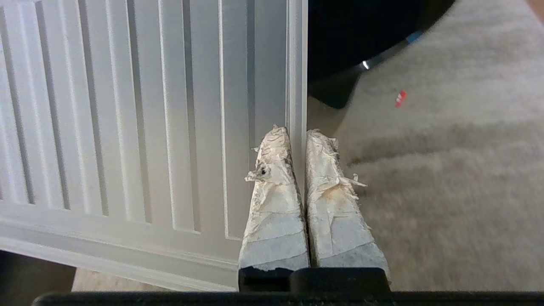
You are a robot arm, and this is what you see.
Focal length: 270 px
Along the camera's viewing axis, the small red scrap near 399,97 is 88 centimetres out.
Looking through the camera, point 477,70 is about 89 centimetres away.
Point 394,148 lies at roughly 81 centimetres from the camera.
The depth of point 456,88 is 86 centimetres.
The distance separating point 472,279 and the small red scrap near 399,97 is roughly 54 centimetres.
